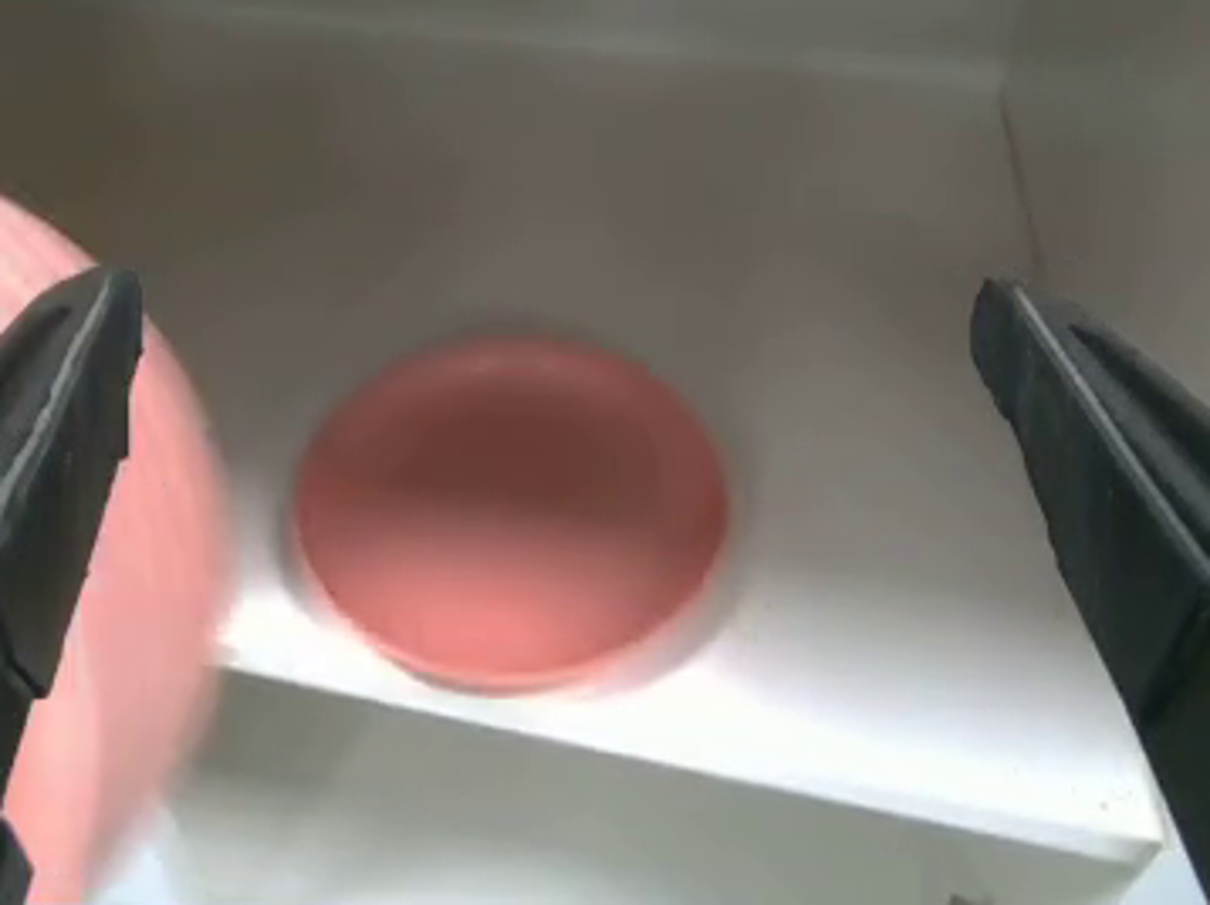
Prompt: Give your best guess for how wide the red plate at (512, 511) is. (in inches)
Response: Somewhere near 6.3 inches.

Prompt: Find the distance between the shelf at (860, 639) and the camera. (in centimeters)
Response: It's roughly 43.1 centimeters from the lens.

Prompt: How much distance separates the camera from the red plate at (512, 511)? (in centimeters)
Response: Its depth is about 45.6 centimeters.

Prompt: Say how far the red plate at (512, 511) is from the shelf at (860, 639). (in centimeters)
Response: roughly 14.4 centimeters

